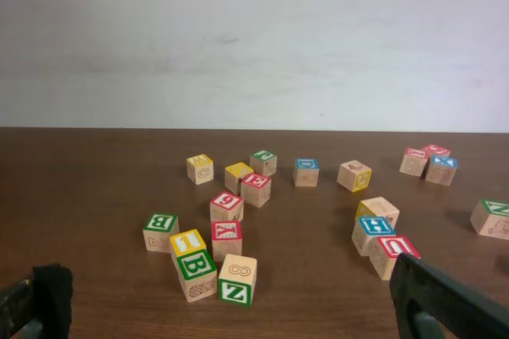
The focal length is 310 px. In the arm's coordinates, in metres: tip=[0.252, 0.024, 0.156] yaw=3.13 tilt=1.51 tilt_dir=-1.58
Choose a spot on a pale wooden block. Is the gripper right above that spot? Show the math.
Pale wooden block: pixel (238, 268)
Going straight down, the gripper lands: below the picture
Offset right in the picture ≈ 0.014 m
Offset up in the picture ≈ 0.128 m
Picture right, in the arm's axes = (cos(yaw), sin(yaw)) = (cos(3.13), sin(3.13)) = (-1.000, 0.012)
Picture up, in the arm's axes = (-sin(yaw), cos(yaw)) = (-0.012, -1.000)
Move = offset right * picture right + offset up * picture up = 0.014 * (-1.000, 0.012) + 0.128 * (-0.012, -1.000) = (-0.016, -0.128) m
Goal = tip + move = (0.252, 0.024) + (-0.016, -0.128) = (0.236, -0.104) m
Distance to move = sqrt((-0.016)^2 + (-0.128)^2) = 0.129 m
Lined up (within 0.02 m)? 0.129 >= 0.02, so no
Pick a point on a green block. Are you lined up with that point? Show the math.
Green block: pixel (235, 291)
Going straight down, the gripper lands: below the picture
Offset right in the picture ≈ 0.010 m
Offset up in the picture ≈ 0.114 m
Picture right, in the arm's axes = (cos(yaw), sin(yaw)) = (cos(3.13), sin(3.13)) = (-1.000, 0.012)
Picture up, in the arm's axes = (-sin(yaw), cos(yaw)) = (-0.012, -1.000)
Move = offset right * picture right + offset up * picture up = 0.010 * (-1.000, 0.012) + 0.114 * (-0.012, -1.000) = (-0.011, -0.114) m
Goal = tip + move = (0.252, 0.024) + (-0.011, -0.114) = (0.241, -0.090) m
Distance to move = sqrt((-0.011)^2 + (-0.114)^2) = 0.115 m
Lined up (within 0.02 m)? 0.115 >= 0.02, so no
